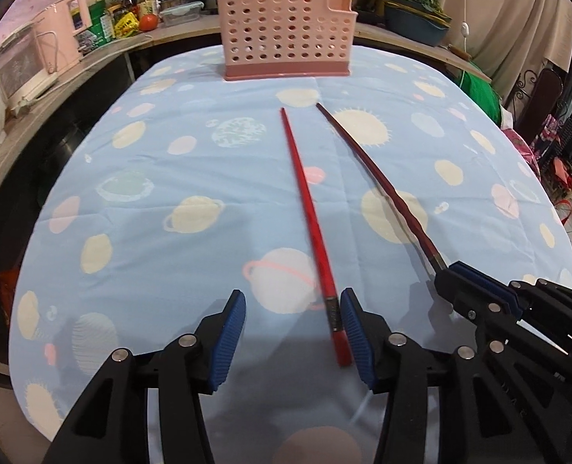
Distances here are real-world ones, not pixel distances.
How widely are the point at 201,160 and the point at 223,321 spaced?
0.487ft

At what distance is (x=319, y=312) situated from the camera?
0.425 ft

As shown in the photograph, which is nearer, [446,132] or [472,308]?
[472,308]

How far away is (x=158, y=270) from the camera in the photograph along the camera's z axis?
0.14 metres

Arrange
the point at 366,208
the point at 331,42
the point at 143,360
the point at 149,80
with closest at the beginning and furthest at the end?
1. the point at 143,360
2. the point at 366,208
3. the point at 331,42
4. the point at 149,80

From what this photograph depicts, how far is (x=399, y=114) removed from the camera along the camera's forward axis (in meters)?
0.24

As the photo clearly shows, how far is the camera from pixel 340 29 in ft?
0.77

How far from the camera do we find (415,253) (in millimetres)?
148

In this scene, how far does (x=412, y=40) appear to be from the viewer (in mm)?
487

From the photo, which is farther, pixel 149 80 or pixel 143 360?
pixel 149 80

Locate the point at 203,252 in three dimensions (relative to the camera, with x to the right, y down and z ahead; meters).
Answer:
(-0.053, 0.013, 0.148)

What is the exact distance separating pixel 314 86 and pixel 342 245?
0.23 metres

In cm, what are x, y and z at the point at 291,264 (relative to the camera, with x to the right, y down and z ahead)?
(0.3, 2.0, 14.5)

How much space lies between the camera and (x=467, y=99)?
323 mm

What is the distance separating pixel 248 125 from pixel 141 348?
21.0cm

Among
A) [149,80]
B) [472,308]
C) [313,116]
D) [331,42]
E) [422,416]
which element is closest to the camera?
[422,416]

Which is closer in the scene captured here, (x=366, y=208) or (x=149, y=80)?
(x=366, y=208)

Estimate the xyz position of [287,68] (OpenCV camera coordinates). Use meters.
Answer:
(0.001, -0.227, 0.279)

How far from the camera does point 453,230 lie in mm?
158

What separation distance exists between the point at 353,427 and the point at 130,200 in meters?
0.23

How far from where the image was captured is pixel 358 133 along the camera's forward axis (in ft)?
0.70

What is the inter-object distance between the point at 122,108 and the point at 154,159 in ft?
0.60

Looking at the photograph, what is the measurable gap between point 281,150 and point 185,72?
0.29 metres
